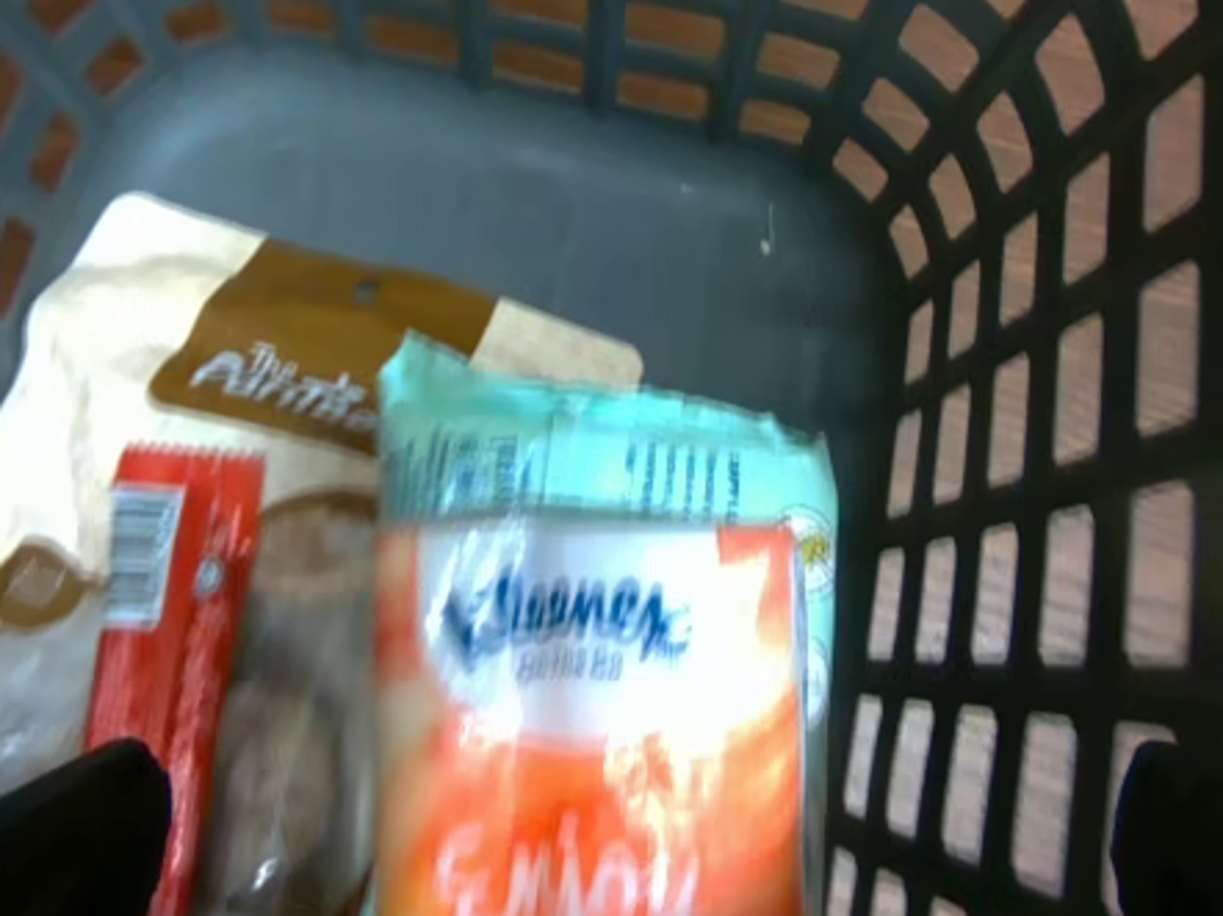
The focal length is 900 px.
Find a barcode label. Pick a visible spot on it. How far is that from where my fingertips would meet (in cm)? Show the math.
Where the fingertips would meet: pixel (620, 792), depth ≈ 9.5 cm
Barcode label: pixel (142, 507), depth ≈ 21.0 cm
Forward = object depth - fingertip depth = 21.0 - 9.5 = 11.5 cm
Right of the fingertips ≈ -11.3 cm
Down from the fingertips ≈ -2.6 cm
Straight-line distance = √(forward² + right² + down²) = √(11.5² + (-11.3)² + (-2.6)²) = 16.3 cm
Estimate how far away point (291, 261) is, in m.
0.251
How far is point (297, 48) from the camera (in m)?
0.253
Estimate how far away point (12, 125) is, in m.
0.216
